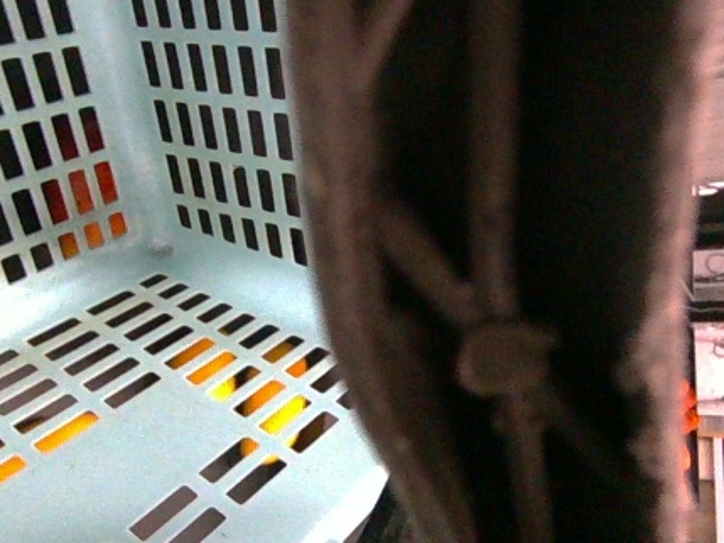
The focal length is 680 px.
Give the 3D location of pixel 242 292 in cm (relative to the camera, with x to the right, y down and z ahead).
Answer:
(-5.6, 1.0, 32.2)

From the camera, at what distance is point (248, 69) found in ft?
0.931

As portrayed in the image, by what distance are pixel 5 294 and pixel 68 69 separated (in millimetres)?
105

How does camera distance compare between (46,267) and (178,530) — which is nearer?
(178,530)

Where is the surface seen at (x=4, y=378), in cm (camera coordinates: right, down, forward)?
(-14.9, 4.5, 29.0)

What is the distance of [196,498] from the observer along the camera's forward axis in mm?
232

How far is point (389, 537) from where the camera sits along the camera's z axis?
0.262 ft

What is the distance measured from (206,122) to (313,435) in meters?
0.150

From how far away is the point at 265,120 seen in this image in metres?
0.290

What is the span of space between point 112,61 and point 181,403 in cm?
16.0

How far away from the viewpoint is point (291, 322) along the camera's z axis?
0.991ft

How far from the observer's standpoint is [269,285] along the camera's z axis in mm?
321

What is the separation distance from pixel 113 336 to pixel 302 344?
0.088m

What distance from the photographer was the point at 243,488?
234 mm

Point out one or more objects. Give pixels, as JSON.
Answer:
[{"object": "blurred handle bar", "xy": [512, 292]}]

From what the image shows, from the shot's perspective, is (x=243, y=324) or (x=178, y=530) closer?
(x=178, y=530)

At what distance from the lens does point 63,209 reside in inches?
12.80
